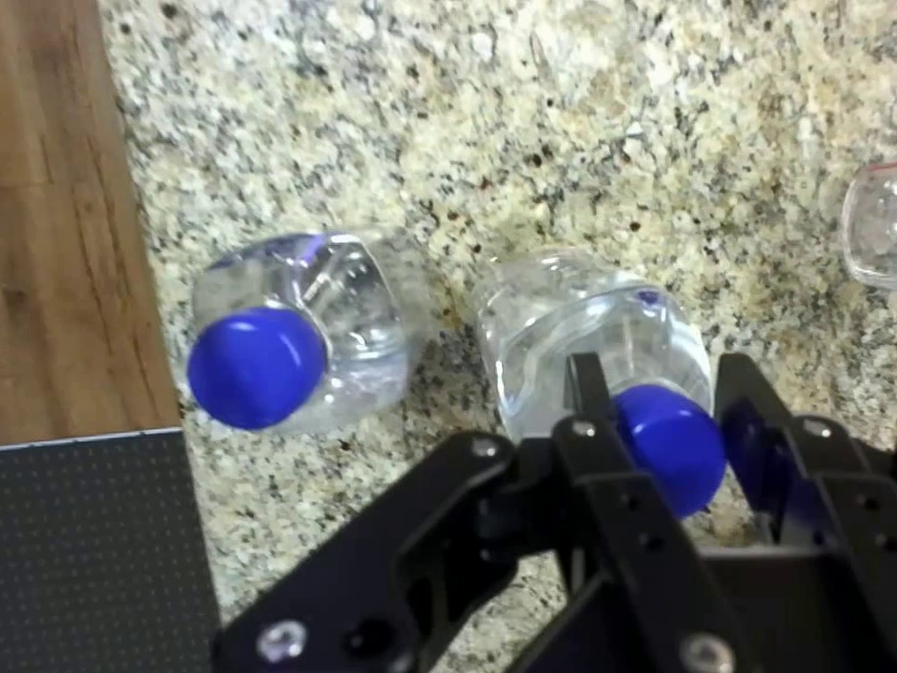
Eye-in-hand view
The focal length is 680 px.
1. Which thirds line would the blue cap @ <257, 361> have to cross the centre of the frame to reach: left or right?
right
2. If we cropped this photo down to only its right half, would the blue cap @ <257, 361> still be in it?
no
